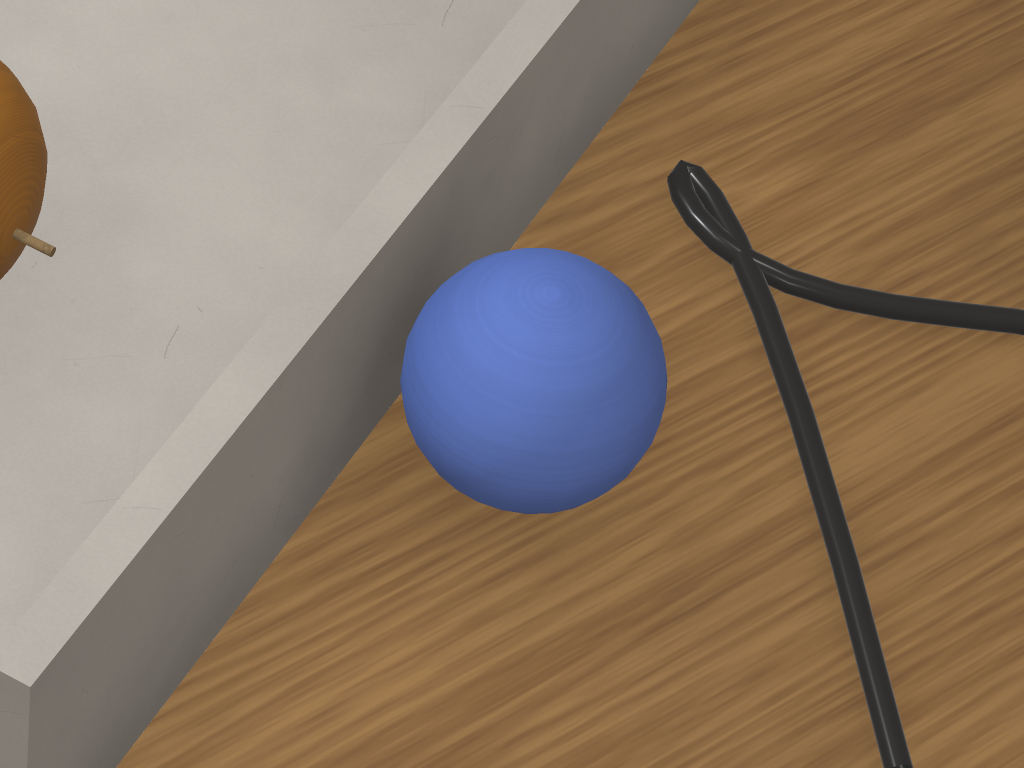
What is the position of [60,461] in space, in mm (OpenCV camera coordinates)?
(-104, 18, 765)

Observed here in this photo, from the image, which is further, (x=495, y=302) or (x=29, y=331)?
(x=29, y=331)

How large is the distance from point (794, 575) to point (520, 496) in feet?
0.239

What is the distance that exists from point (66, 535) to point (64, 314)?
2.61 inches

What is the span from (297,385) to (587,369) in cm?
6.7

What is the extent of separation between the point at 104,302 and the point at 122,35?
92mm

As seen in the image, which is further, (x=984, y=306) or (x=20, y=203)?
(x=984, y=306)

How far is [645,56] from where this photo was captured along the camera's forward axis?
0.870m

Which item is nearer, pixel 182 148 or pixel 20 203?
pixel 20 203

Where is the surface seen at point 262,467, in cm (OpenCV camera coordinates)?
(-5.4, 1.8, 71.6)

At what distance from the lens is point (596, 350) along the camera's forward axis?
29.00 inches

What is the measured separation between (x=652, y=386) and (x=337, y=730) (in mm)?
105

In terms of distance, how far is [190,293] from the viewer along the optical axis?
0.803m

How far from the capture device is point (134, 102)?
842 mm

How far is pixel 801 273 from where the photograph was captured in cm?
83.0

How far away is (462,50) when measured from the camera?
34.24 inches

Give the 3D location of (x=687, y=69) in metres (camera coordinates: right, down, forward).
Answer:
(0.047, -0.083, 0.881)

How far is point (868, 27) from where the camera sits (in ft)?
2.955

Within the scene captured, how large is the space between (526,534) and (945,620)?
0.100 meters

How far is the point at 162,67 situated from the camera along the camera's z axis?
2.792ft

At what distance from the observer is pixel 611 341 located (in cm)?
73.9
